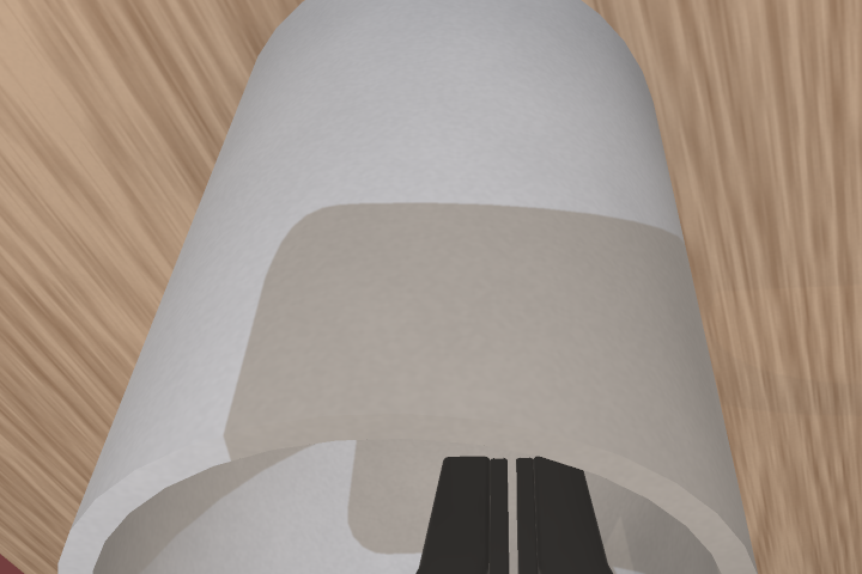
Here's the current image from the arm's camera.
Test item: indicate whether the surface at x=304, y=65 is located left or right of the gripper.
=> Measured against the claw, the surface at x=304, y=65 lies left.
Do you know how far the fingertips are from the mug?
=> The mug sits 4.9 cm from the gripper's fingertips.
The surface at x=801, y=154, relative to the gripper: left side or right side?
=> From the hand's current position, the surface at x=801, y=154 is to the right.
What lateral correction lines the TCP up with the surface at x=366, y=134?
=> To line the gripper up with the surface at x=366, y=134, it needs to move 1.5 cm left.
